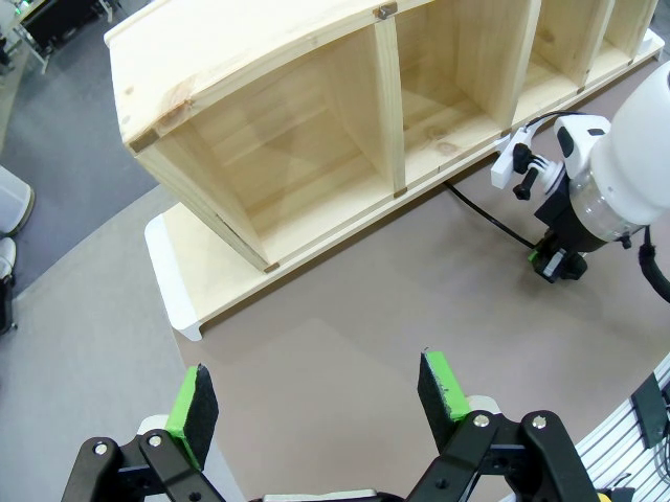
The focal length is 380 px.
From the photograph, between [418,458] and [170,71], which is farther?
[418,458]

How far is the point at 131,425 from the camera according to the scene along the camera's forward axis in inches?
53.86

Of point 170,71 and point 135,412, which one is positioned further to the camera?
point 135,412

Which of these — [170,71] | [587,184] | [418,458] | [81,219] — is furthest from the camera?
[81,219]

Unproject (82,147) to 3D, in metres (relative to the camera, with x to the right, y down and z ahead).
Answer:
(-1.733, -0.746, 2.128)

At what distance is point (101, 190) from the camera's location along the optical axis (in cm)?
192.6

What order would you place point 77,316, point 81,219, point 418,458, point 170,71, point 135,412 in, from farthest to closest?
point 81,219 > point 77,316 > point 135,412 > point 418,458 > point 170,71

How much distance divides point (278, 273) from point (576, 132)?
0.379m

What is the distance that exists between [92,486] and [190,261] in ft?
1.526

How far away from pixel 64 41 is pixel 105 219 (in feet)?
10.489

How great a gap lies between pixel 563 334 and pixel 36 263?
2593mm

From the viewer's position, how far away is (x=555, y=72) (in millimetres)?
497

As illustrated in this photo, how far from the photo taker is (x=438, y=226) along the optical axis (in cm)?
51.6

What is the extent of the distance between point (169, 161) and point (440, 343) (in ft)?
1.228

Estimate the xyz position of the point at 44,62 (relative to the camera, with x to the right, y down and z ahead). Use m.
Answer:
(-3.312, -2.221, 2.987)

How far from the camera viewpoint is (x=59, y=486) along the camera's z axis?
4.249 ft

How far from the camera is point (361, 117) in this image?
0.412 meters

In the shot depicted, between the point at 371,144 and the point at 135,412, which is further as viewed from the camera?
the point at 135,412

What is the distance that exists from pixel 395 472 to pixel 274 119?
49.6cm

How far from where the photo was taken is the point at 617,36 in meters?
0.485

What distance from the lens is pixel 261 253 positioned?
0.441 m

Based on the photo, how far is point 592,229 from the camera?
29.4cm

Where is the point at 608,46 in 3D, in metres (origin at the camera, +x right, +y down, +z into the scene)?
(0.521, -0.400, 0.503)
